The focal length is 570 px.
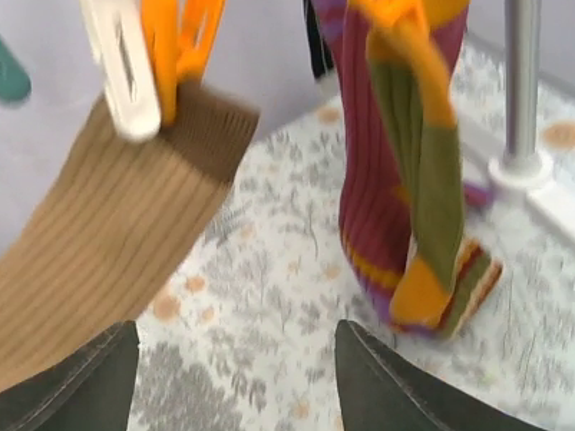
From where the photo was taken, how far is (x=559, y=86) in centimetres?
64.1

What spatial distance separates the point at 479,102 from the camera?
651 millimetres

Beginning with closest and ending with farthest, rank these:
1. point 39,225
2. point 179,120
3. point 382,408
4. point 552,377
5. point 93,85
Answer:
point 382,408
point 179,120
point 39,225
point 552,377
point 93,85

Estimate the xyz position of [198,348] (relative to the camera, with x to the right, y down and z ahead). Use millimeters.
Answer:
(-86, 129, 533)

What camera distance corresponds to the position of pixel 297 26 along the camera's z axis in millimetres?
691

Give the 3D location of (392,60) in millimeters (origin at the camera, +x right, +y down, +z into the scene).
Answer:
(45, -67, 257)

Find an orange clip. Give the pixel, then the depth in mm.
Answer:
[164, 39], 180 mm

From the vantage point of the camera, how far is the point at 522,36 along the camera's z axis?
1.420ft

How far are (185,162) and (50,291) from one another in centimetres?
7.7

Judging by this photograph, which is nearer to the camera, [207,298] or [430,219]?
[430,219]

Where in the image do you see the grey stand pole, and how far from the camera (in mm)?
(522,42), 436 mm

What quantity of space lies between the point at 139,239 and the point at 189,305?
1.238 ft

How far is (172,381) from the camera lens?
20.33 inches

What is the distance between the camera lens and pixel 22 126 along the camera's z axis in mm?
607

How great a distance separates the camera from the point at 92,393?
3.89 inches

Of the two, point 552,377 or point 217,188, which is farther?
point 552,377

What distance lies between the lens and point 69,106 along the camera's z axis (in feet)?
2.025

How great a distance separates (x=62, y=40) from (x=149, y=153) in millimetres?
440

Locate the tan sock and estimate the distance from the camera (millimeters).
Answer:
[89,249], 216 millimeters

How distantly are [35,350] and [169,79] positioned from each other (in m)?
0.118
